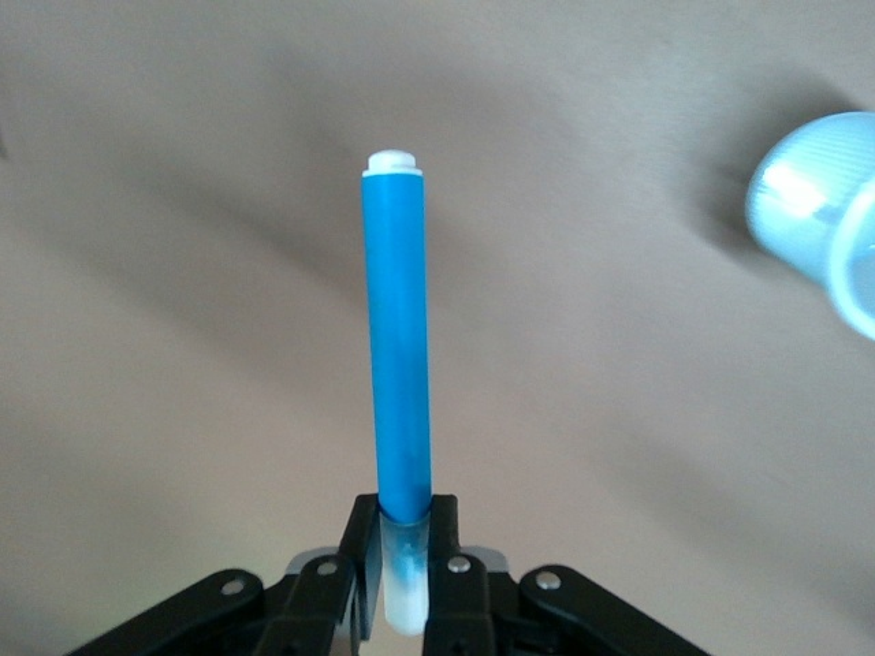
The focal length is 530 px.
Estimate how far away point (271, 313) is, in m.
0.364
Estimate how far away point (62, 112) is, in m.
0.330
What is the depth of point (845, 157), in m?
0.222
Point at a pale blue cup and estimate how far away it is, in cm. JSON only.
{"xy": [812, 185], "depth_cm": 23.4}
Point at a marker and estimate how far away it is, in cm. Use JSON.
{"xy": [393, 190], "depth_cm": 12.8}
